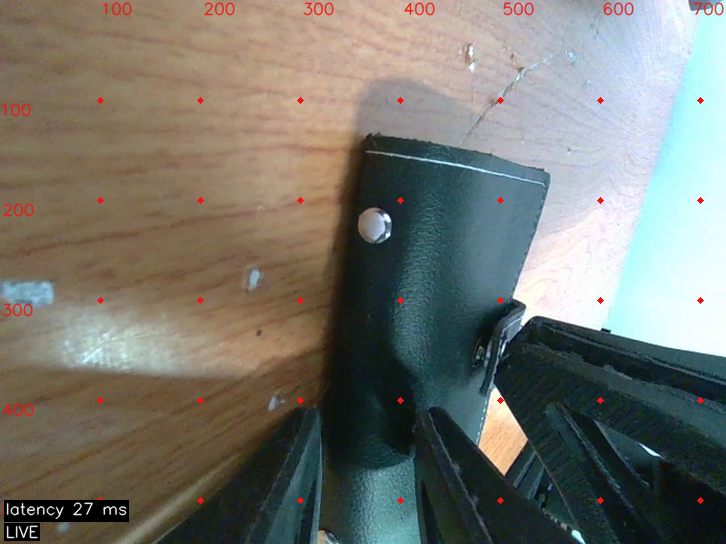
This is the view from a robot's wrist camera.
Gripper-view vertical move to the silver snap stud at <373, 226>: Up
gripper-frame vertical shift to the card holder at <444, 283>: Up 3.1 centimeters
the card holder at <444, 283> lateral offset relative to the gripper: Right 1.6 centimeters
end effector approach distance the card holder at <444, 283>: 1.1 centimeters
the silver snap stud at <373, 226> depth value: 8.1 centimeters
